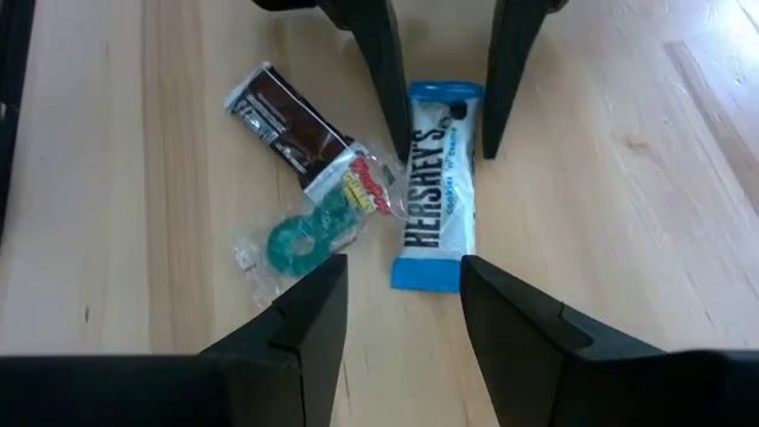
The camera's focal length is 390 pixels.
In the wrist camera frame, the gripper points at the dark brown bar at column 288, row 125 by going up.
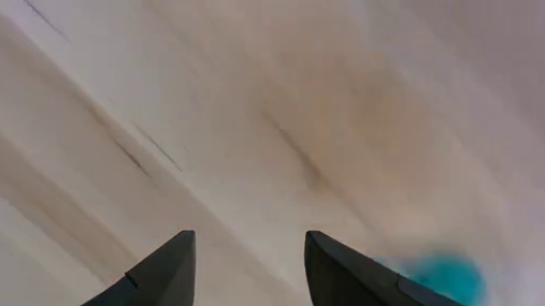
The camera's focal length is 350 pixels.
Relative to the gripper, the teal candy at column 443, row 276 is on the right.
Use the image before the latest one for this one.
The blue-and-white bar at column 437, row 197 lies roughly 50 millimetres from the fingertips.
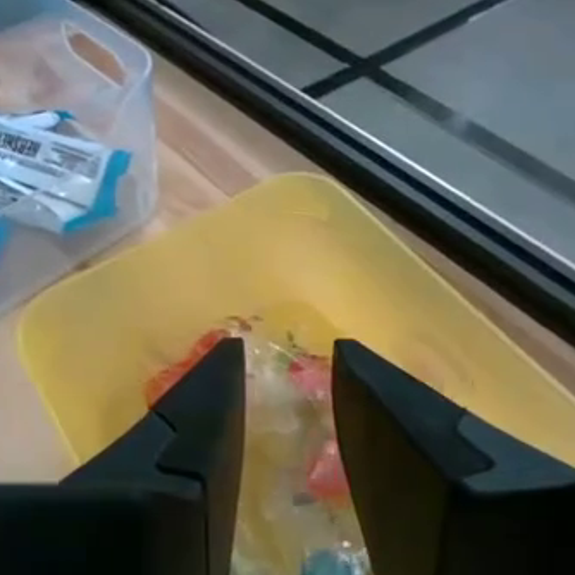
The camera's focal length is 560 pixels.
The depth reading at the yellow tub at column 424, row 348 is 204 millimetres.
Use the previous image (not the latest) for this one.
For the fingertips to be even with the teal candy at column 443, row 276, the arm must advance 25 millimetres.
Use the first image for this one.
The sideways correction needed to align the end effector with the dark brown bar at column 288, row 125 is 49 millimetres left.
